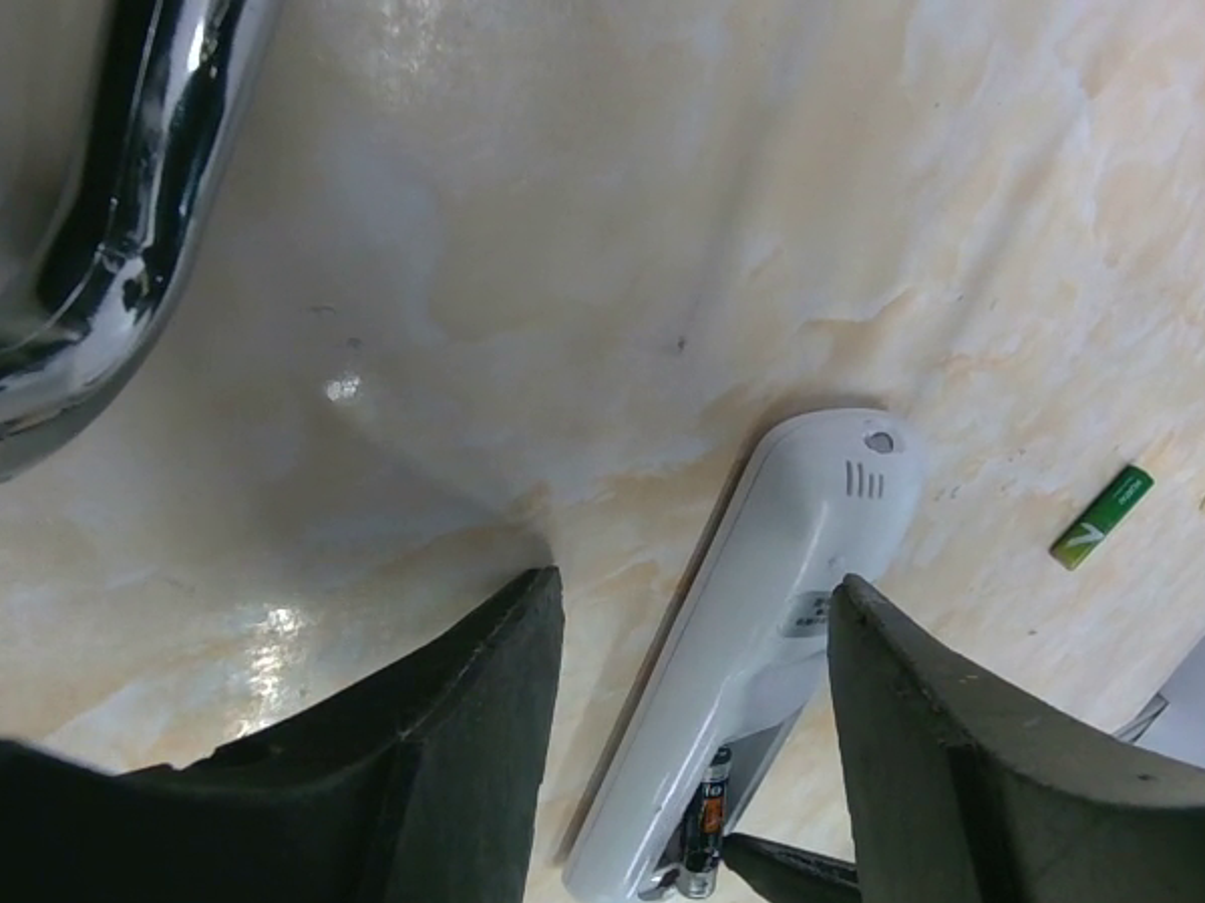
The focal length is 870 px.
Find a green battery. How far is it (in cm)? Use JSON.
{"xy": [1103, 515], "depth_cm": 30.8}
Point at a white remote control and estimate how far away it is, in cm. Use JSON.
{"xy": [765, 624], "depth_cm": 16.8}
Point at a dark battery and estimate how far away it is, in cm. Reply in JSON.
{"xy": [705, 809], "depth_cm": 20.1}
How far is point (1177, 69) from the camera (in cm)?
17.6
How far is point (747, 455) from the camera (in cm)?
16.6
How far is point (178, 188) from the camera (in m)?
0.075
